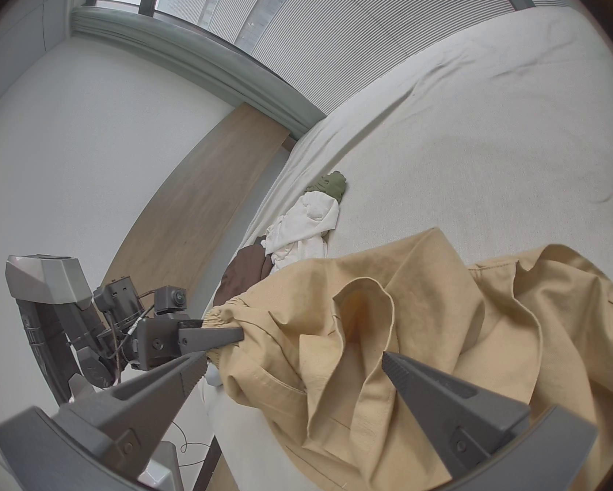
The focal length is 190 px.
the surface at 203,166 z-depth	86 cm
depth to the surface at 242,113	104 cm
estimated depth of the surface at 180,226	76 cm
